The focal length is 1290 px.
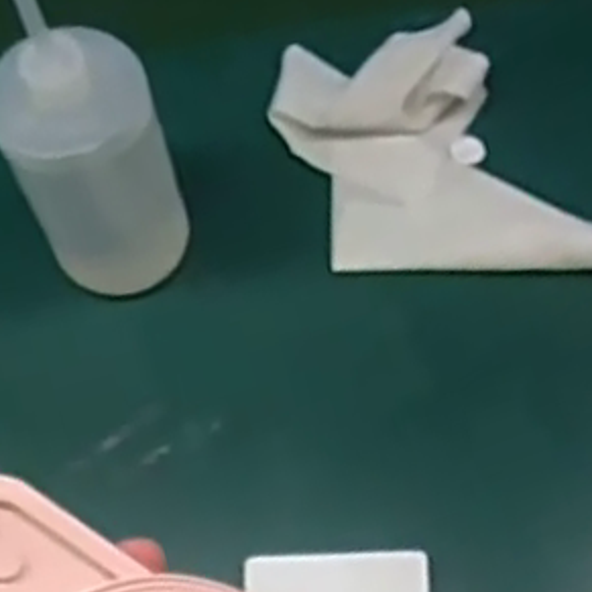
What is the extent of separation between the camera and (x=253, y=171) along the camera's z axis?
746mm

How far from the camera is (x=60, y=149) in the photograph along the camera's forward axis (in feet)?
2.005

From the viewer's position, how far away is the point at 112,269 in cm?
70.2

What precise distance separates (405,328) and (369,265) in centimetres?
4.3

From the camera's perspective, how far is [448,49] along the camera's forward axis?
2.453 feet

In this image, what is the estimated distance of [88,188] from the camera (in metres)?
0.647

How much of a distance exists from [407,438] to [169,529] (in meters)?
0.132

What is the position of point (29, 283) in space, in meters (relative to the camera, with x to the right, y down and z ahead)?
(-0.148, -0.006, 0.731)

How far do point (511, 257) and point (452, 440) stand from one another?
106 mm

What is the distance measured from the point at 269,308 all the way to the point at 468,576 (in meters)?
0.181

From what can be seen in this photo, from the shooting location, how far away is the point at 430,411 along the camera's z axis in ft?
2.197

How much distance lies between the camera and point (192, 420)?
67.5cm

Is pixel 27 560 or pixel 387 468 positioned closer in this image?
pixel 27 560

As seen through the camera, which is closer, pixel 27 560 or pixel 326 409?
pixel 27 560

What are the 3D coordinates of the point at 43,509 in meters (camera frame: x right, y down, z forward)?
(-0.061, 0.052, 0.314)

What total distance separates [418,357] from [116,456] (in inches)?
6.49

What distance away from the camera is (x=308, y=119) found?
0.738 m

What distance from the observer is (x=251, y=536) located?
2.180 ft

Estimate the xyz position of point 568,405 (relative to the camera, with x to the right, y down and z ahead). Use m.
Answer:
(0.140, 0.056, 0.657)

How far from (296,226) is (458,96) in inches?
4.58
